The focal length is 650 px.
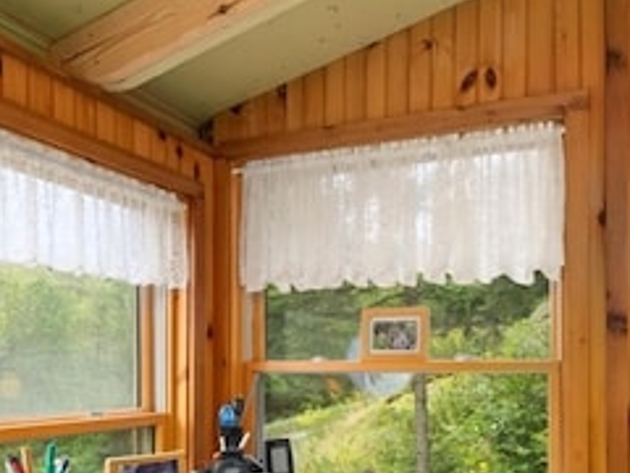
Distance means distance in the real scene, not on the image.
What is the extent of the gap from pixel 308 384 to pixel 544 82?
4.10 ft

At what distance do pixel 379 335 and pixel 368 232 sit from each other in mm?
343

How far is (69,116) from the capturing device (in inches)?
75.3

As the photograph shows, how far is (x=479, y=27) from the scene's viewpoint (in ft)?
7.04

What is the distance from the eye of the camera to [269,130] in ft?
7.92

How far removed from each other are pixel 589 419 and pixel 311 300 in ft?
3.38

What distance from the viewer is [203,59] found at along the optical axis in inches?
85.5

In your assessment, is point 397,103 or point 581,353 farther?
point 397,103

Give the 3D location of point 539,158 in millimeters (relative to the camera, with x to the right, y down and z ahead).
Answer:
(684, -215, 1963)

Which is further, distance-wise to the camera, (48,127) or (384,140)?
(384,140)

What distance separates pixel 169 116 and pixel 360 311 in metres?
0.90

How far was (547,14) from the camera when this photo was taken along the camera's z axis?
6.74ft

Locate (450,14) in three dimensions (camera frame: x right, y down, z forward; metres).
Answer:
(0.45, -0.68, 2.20)

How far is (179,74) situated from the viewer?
2.22 meters

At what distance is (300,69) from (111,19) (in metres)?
0.67

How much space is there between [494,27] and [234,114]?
94 centimetres

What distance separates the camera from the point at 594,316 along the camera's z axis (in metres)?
1.82

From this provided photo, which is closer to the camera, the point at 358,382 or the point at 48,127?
the point at 48,127

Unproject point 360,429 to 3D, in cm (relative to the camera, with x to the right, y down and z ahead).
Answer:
(17, 68, 216)

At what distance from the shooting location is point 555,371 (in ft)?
6.20

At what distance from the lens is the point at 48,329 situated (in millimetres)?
1891
